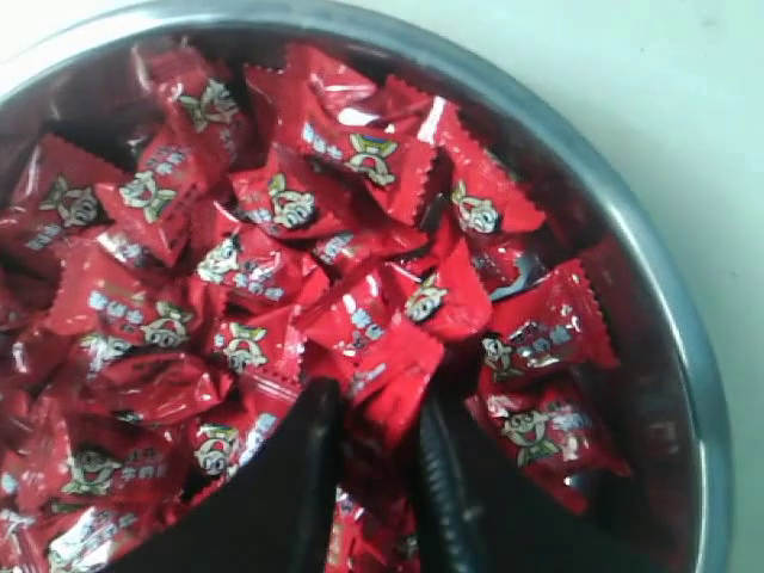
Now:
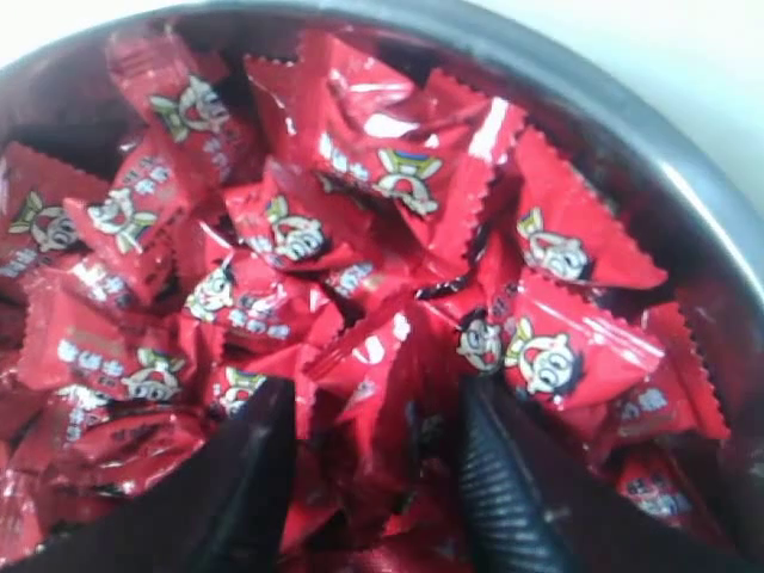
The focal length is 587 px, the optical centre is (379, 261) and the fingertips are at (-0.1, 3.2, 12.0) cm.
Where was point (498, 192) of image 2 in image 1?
[440, 168]
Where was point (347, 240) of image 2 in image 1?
[332, 210]
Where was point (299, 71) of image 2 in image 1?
[286, 76]
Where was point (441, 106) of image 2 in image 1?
[396, 102]
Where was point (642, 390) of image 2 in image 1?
[552, 328]
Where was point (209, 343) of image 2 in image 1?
[214, 301]
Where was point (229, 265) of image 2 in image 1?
[237, 236]
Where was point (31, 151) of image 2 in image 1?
[61, 141]
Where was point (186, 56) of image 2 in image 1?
[204, 63]
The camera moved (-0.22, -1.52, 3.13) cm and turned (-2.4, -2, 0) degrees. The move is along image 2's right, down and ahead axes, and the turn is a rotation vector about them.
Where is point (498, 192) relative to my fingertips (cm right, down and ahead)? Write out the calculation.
In image 1: (440, 168)
Lens distortion: small
Without the rotation = (440, 168) rotated by (2.4, 2, 0) degrees = (461, 142)
Shift in y = 142 − 192 = -50 px
Pixels from centre = 142 − 261 = -119 px
Depth = (focal length × move down − pixels from centre × move ahead) ÷ shift = (587 × (-1.52) − (-119) × 3.13) ÷ (-50) = (-892.24 − (-372.47)) ÷ (-50) = -519.77 ÷ (-50) = 10.4 cm
Right of the camera = (x − centre x) × depth ÷ focal length = (498 − 379) × 10.4 ÷ 587 = 2.1 cm
Down from the camera = (y − centre y) × depth ÷ focal length = (192 − 261) × 10.4 ÷ 587 = -1.2 cm
From the fingertips = (right, down, depth) − fingertips = (2.1, -1.2, 10.4) − (-0.1, 3.2, 12.0) = (2.2, -4.4, -1.6) cm
Between the fingers? no
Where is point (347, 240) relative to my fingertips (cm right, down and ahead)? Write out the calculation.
In image 1: (332, 210)
Lens distortion: small
Without the rotation = (332, 210) rotated by (2.4, 2, 0) degrees = (352, 185)
Shift in y = 185 − 240 = -55 px
Pixels from centre = 185 − 261 = -76 px
Depth = (focal length × move down − pixels from centre × move ahead) ÷ shift = (587 × (-1.52) − (-76) × 3.13) ÷ (-55) = (-892.24 − (-237.88)) ÷ (-55) = -654.36 ÷ (-55) = 11.9 cm
Right of the camera = (x − centre x) × depth ÷ focal length = (347 − 379) × 11.9 ÷ 587 = -0.6 cm
Down from the camera = (y − centre y) × depth ÷ focal length = (240 − 261) × 11.9 ÷ 587 = -0.4 cm
From the fingertips = (right, down, depth) − fingertips = (-0.6, -0.4, 11.9) − (-0.1, 3.2, 12.0) = (-0.5, -3.6, -0.1) cm
Between the fingers? no
